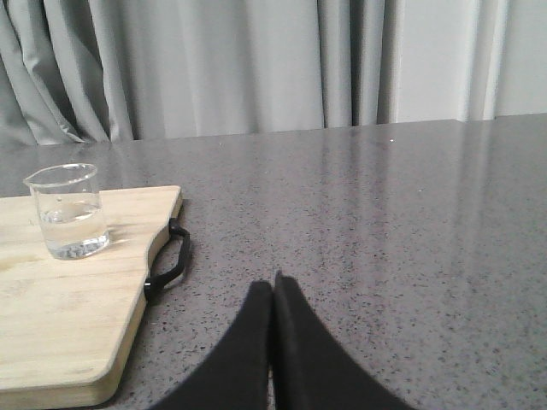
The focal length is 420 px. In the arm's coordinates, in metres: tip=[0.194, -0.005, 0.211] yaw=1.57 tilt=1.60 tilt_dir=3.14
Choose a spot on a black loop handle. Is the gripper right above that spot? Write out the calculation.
Black loop handle: at (155, 284)
Spot straight below the gripper: below the image
Gap right in the image ≈ -0.090 m
Gap up in the image ≈ 0.156 m
Image right, in the arm's axes = (cos(yaw), sin(yaw)) = (cos(1.57), sin(1.57)) = (0.001, 1.000)
Image up, in the arm's axes = (-sin(yaw), cos(yaw)) = (-1.000, 0.001)
Move = gap right × image right + gap up × image up = -0.090 × (0.001, 1.000) + 0.156 × (-1.000, 0.001) = (-0.156, -0.090) m
Target = tip + move = (0.194, -0.005) + (-0.156, -0.090) = (0.038, -0.095) m
Length of the move = √((-0.156)² + (-0.090)²) = 0.180 m
Lined up (within 0.02 m)? 0.180 ≥ 0.02, so no
